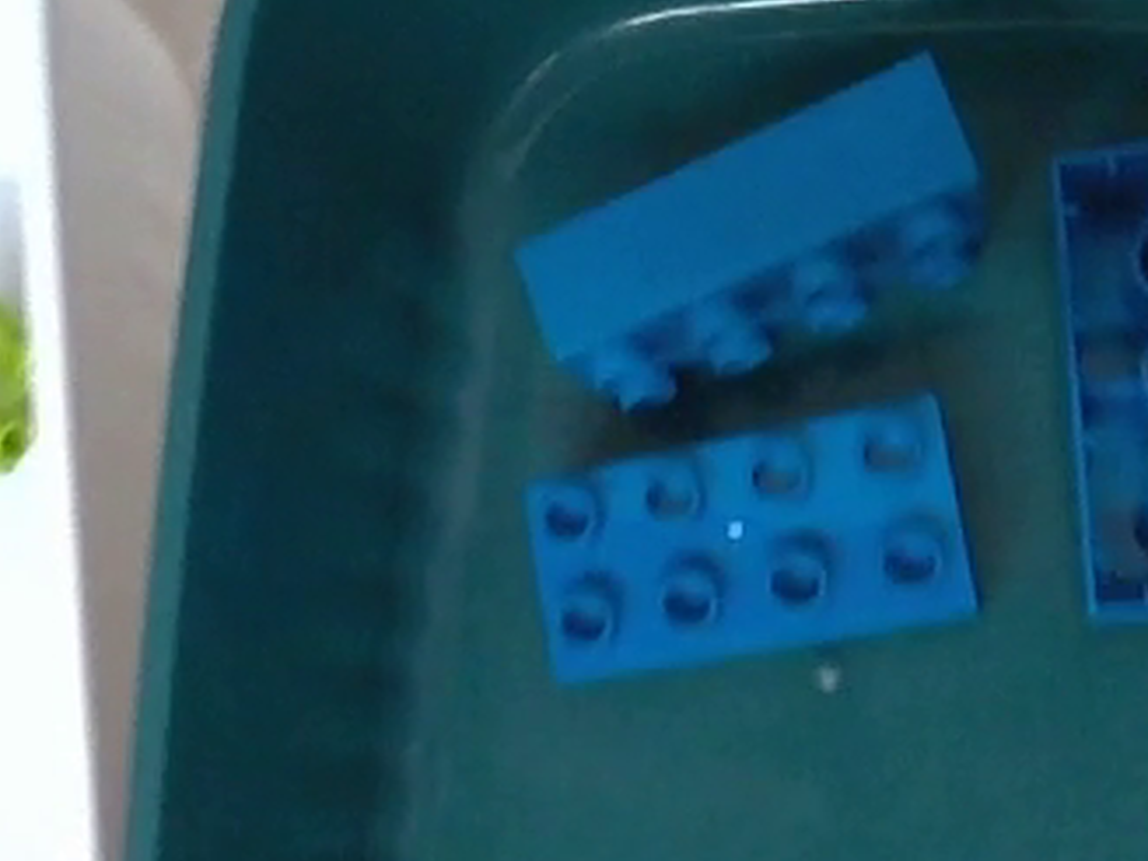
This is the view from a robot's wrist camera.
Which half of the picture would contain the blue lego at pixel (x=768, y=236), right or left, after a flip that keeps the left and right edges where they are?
right
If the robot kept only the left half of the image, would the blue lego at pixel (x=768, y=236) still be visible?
no
